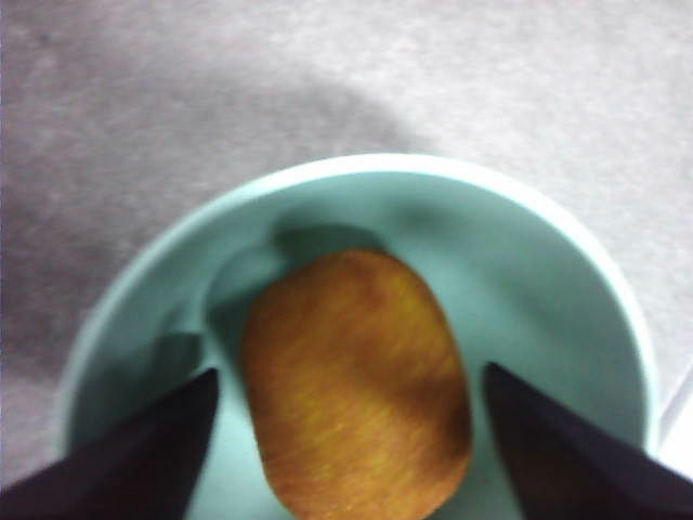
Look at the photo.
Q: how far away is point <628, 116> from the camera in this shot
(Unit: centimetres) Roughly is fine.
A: roughly 15 cm
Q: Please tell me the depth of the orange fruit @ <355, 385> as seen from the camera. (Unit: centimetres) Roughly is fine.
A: roughly 10 cm
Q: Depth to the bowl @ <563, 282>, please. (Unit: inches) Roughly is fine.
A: roughly 4 in
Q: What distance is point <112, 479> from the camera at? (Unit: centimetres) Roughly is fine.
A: roughly 8 cm
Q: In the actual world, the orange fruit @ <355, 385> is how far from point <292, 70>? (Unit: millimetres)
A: roughly 90 mm
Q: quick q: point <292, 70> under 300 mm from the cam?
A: yes
